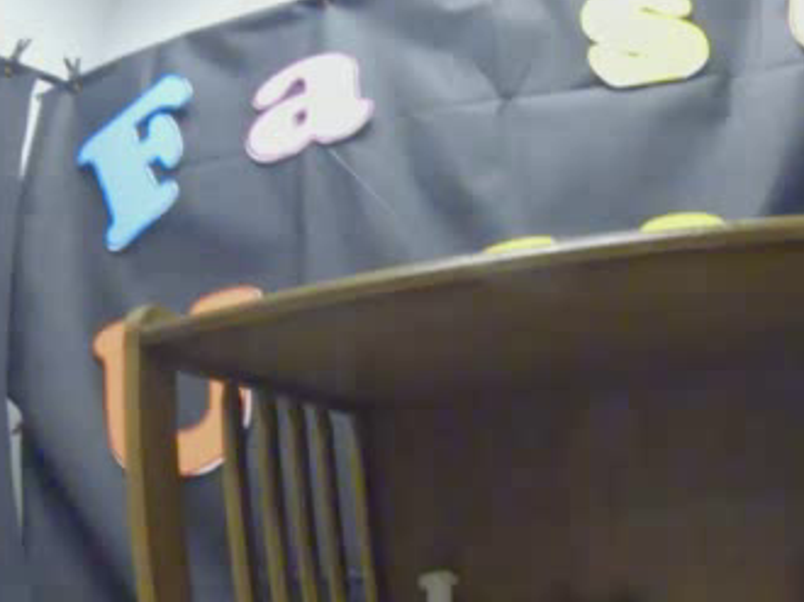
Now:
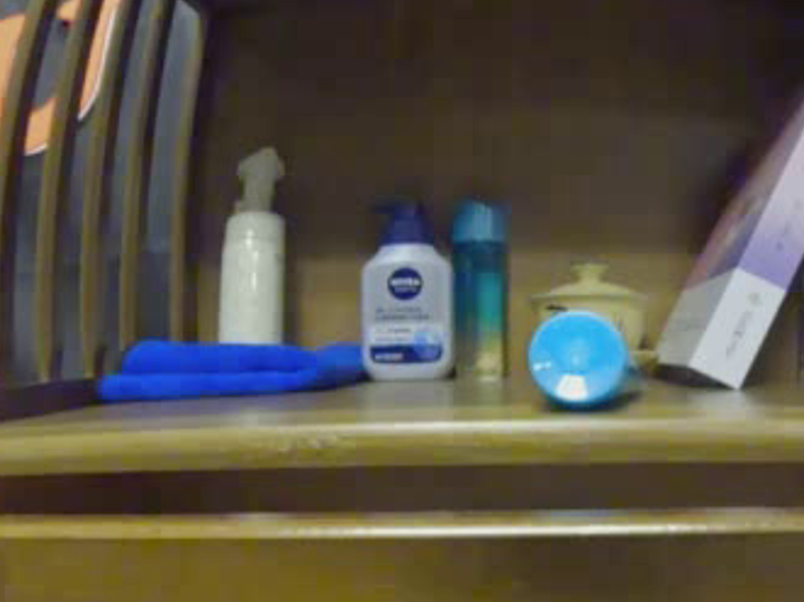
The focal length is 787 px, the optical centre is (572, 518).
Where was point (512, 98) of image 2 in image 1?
[640, 497]
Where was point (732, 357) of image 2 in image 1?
out of view
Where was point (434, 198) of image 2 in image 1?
out of view
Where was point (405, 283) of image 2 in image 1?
out of view
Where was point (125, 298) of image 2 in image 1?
out of view
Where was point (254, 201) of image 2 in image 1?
out of view
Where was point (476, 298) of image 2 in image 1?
out of view
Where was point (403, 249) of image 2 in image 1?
out of view
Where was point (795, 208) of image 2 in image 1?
out of view
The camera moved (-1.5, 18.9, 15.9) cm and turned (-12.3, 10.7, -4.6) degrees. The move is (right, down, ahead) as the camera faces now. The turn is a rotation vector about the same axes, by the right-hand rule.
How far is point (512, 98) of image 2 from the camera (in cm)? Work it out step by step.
In image 1: (640, 497)
Lens distortion: too large to triangulate
Estimated depth: about 49.8 cm
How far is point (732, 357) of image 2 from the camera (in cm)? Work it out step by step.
In image 1: out of view, so can't triangulate
Estimated depth: about 38.5 cm
